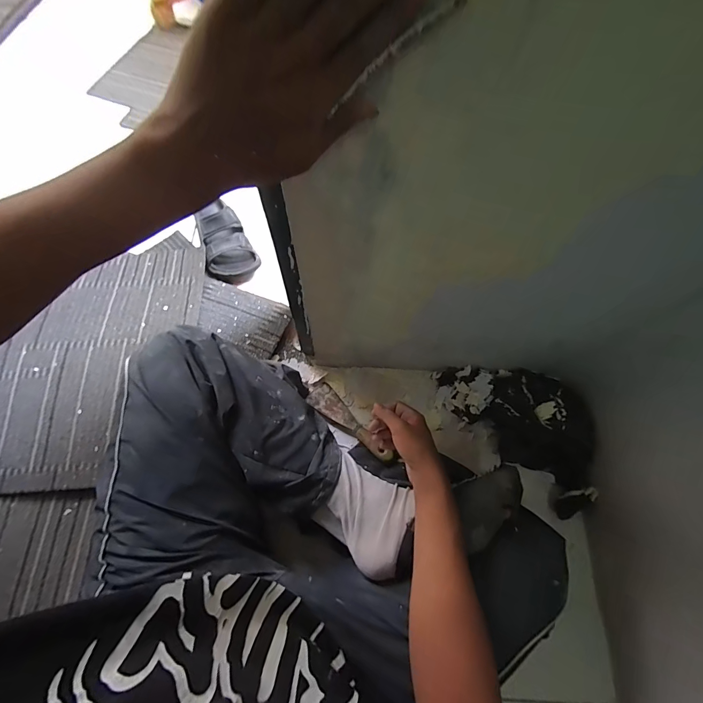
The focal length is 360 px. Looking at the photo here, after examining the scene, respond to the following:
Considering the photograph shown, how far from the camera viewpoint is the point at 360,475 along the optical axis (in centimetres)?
54.0

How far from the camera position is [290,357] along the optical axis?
2.410ft

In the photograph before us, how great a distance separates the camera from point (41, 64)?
1.281m

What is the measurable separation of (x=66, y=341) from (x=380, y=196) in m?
0.715

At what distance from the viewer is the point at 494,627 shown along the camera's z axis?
1.488 feet

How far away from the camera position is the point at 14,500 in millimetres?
616

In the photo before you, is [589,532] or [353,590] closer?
[353,590]

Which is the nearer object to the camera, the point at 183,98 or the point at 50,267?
the point at 183,98

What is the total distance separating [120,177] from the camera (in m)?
0.223

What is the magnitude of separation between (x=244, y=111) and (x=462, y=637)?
520 millimetres

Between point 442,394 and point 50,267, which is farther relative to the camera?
point 442,394

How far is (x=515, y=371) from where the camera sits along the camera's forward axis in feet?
2.343

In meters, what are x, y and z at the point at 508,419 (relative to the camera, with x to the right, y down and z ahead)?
(0.291, 0.125, 0.665)

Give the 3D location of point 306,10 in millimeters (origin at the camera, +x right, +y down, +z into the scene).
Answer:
(-23, -178, 187)

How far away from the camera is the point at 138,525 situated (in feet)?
1.528

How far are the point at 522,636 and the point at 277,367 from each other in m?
0.526

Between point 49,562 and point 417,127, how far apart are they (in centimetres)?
80.9

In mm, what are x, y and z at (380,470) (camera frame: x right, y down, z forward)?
(52, 216, 651)

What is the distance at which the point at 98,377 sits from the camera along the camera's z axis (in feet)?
2.230

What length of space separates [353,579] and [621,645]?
1.400 ft

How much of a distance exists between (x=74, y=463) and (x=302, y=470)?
0.422 m

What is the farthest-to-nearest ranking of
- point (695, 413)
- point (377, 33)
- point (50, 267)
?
point (695, 413) > point (50, 267) > point (377, 33)

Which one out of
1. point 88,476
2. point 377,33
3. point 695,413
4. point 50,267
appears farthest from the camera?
point 88,476
